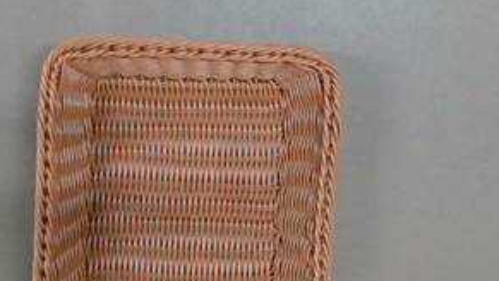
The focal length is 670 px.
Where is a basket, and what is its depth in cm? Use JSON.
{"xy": [186, 175], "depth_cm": 60.0}
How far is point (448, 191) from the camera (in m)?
0.613
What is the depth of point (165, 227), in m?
0.602
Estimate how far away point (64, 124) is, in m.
0.557
